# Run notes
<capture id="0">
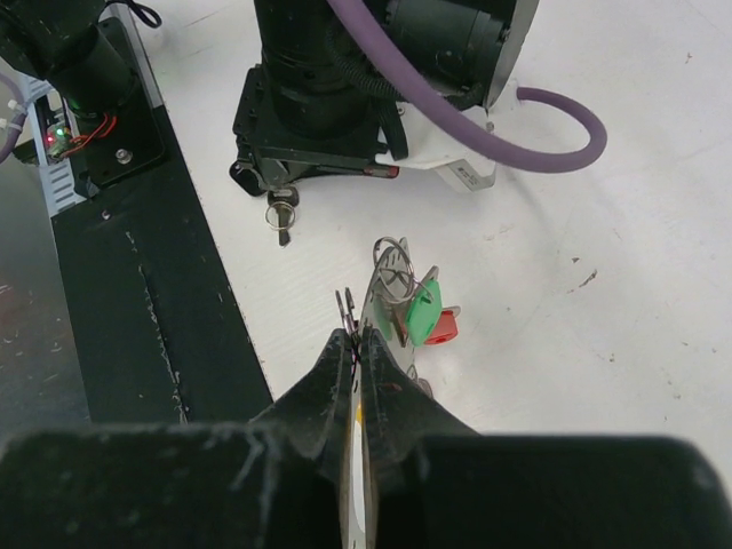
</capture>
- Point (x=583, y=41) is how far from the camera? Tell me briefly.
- The camera is 42.0cm from point (x=583, y=41).
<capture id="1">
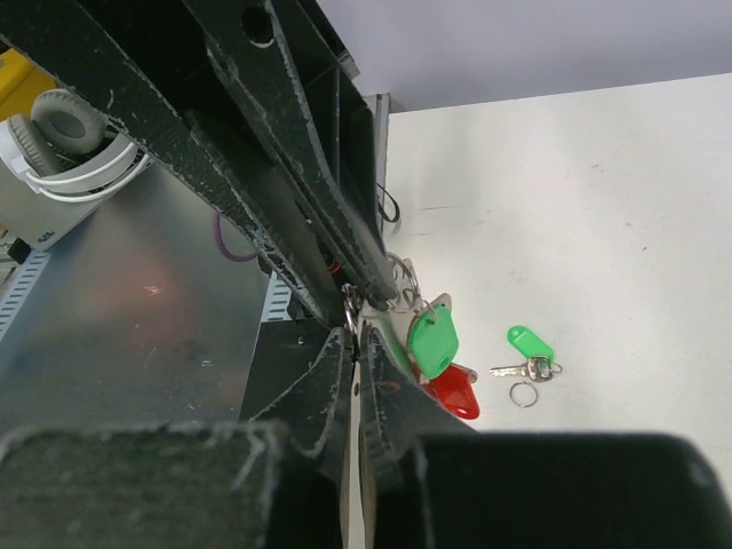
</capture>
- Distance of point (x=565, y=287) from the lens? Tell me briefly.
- Estimated at 48.9cm.
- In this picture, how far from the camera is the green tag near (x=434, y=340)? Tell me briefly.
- Roughly 18.9cm.
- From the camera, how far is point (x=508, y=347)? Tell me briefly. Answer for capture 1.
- Its depth is about 46.0cm.
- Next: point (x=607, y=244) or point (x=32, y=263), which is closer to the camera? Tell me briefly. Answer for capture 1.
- Point (x=607, y=244) sits closer.
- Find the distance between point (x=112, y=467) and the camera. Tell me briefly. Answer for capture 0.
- The depth is 3.1cm.
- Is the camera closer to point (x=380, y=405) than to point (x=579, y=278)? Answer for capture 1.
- yep
